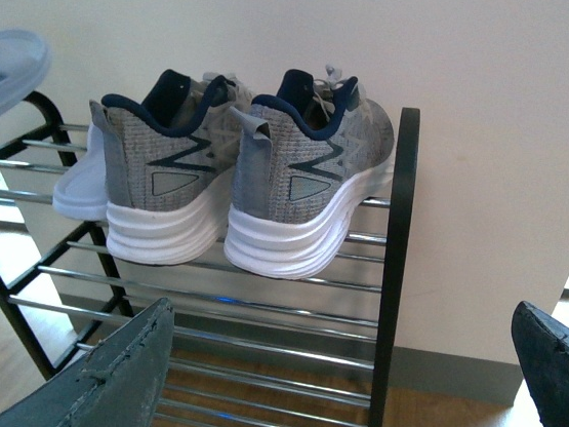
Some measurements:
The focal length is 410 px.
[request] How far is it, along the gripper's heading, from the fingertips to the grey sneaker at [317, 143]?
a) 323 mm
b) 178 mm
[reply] b
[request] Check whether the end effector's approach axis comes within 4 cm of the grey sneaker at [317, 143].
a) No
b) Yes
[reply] b
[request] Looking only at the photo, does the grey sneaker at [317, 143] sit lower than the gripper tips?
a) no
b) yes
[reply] a
